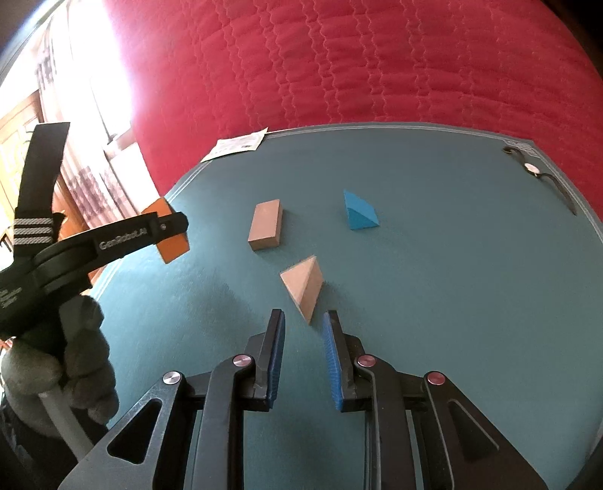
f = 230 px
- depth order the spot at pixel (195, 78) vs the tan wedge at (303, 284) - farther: The spot at pixel (195, 78)
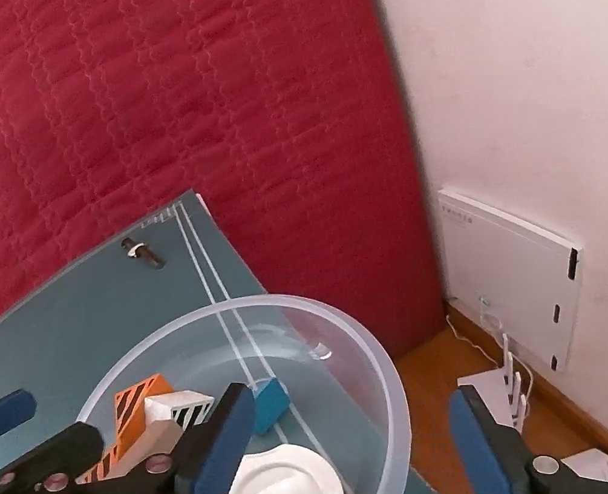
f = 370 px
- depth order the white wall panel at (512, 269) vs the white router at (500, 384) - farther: The white router
